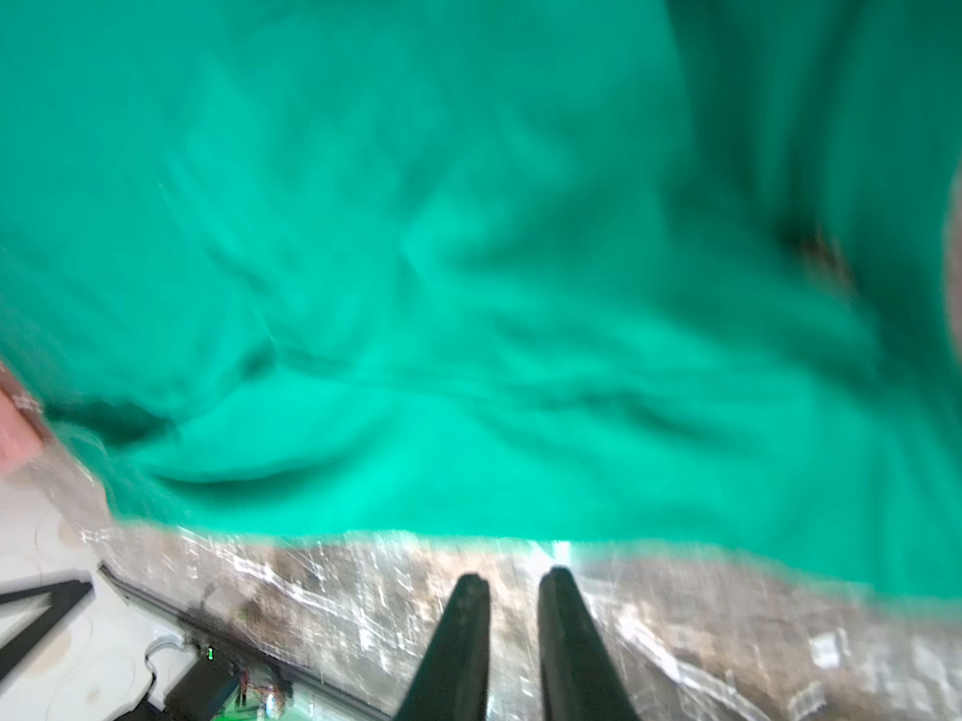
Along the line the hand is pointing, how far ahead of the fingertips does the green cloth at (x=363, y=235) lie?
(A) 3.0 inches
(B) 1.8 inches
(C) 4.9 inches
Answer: A
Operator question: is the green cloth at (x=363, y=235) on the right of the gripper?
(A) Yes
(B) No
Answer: B
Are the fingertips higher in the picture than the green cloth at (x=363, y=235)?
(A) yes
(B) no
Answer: B
